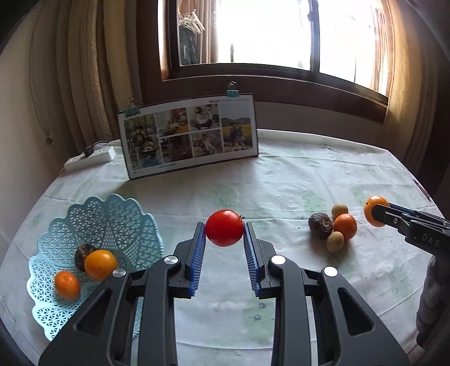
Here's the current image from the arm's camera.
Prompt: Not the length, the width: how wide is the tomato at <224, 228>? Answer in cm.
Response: 2.6

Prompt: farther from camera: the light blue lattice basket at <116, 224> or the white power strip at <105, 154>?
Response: white power strip

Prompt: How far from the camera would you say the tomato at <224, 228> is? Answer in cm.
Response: 11.2

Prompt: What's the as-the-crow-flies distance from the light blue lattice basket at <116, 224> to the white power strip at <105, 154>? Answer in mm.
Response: 291

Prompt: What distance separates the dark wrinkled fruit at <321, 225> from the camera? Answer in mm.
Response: 203

